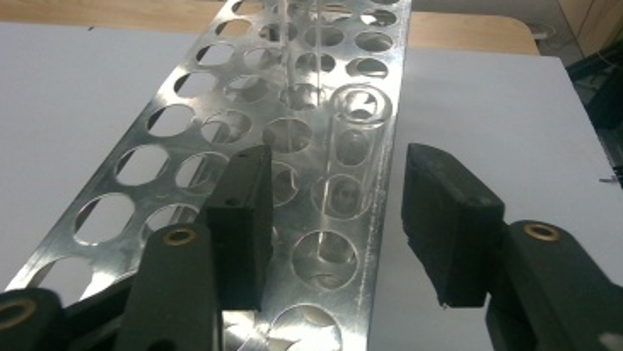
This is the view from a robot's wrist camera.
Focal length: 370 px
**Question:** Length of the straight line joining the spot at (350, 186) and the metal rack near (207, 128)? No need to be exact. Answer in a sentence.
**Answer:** Taking depth into account, the spot at (350, 186) and the metal rack near (207, 128) are 7 cm apart.

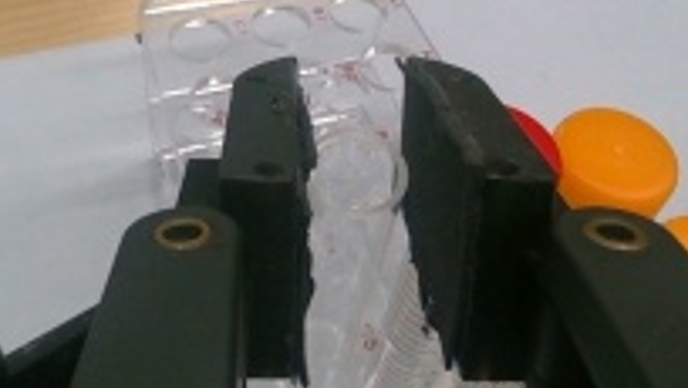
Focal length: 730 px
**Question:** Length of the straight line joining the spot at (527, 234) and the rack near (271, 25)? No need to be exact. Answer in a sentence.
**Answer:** Taking depth into account, the spot at (527, 234) and the rack near (271, 25) are 15 cm apart.

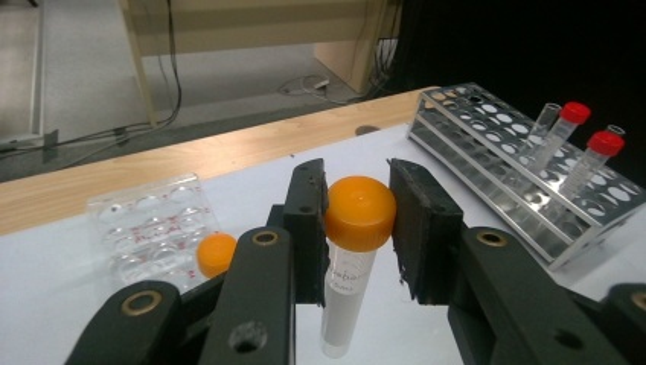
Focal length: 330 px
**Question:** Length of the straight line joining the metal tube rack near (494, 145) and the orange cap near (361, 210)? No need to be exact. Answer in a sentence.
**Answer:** Taking depth into account, the metal tube rack near (494, 145) and the orange cap near (361, 210) are 32 cm apart.

